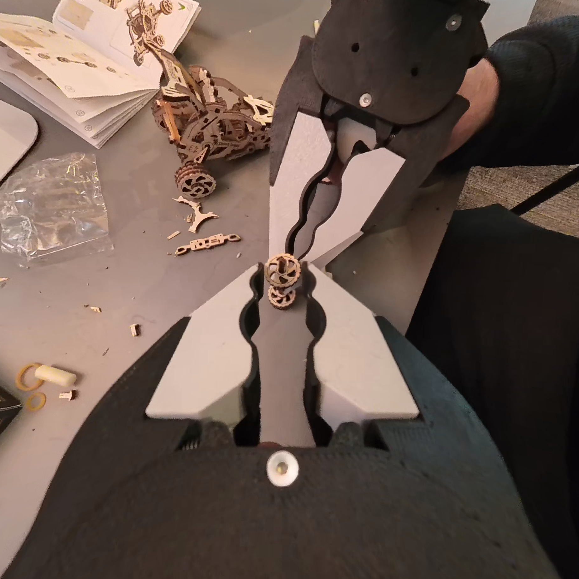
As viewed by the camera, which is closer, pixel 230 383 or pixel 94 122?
pixel 230 383

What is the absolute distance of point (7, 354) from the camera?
0.646ft

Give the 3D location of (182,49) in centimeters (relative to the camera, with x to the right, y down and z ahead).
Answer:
(-11.7, -26.2, 27.7)

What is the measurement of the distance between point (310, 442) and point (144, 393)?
15.5 centimetres

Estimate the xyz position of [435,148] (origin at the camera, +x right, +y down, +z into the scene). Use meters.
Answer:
(0.071, -0.069, 0.127)

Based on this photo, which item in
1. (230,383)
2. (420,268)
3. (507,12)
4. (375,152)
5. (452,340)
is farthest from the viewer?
(507,12)

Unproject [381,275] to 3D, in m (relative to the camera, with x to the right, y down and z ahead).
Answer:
(0.078, -0.012, 0.217)

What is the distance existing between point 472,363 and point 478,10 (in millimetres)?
246

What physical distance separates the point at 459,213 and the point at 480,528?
34.1 centimetres

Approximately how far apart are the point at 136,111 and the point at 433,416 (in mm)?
343

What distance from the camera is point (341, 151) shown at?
0.522 ft

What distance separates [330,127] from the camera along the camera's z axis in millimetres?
150

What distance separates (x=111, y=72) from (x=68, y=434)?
1.055ft

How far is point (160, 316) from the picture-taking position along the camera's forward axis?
20.6 cm

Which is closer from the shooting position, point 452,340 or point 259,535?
point 259,535

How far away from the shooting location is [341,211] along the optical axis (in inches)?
5.67

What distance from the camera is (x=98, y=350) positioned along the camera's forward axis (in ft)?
0.652

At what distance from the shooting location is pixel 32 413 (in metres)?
0.187

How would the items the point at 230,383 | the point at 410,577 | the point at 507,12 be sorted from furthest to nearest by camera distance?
the point at 507,12
the point at 230,383
the point at 410,577

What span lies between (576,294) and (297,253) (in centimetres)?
24.7

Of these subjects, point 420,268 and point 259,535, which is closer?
point 259,535

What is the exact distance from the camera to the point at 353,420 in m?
0.063

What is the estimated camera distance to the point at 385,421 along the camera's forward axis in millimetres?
62
